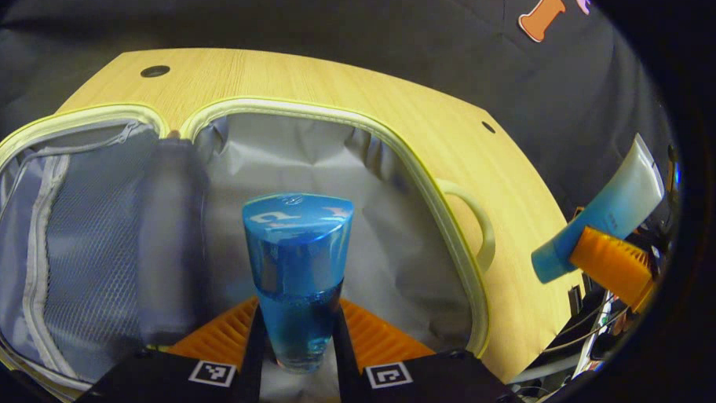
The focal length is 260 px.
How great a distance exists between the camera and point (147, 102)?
0.254 meters

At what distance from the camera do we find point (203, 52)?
1.244 ft

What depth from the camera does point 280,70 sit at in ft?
1.432

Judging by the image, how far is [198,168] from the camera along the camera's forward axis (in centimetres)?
16.5

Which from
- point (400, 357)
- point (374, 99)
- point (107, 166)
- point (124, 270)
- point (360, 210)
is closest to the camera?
point (400, 357)

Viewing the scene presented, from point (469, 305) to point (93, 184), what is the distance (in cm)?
35.8

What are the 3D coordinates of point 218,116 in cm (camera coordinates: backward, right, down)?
(-20.2, -13.0, -9.4)

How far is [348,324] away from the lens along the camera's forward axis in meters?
0.113

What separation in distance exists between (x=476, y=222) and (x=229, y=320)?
1.229 ft

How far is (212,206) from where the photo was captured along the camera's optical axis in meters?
0.202

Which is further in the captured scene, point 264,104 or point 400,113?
point 400,113

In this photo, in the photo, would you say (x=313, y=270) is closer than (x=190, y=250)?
Yes

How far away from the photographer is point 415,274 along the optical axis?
0.233 meters

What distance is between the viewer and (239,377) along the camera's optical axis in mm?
58

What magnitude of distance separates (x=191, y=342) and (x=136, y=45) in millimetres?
657

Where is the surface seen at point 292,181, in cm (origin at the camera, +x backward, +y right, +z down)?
(-25.7, -6.9, -2.4)

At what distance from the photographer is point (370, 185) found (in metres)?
0.291

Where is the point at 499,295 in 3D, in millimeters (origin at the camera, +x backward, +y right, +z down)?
(-320, 229, 161)

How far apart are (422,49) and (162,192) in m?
0.660

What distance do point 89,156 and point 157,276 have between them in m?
0.183

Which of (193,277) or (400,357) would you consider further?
(193,277)

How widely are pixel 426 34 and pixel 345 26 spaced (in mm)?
205

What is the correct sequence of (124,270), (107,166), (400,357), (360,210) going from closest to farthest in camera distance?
(400,357)
(124,270)
(107,166)
(360,210)
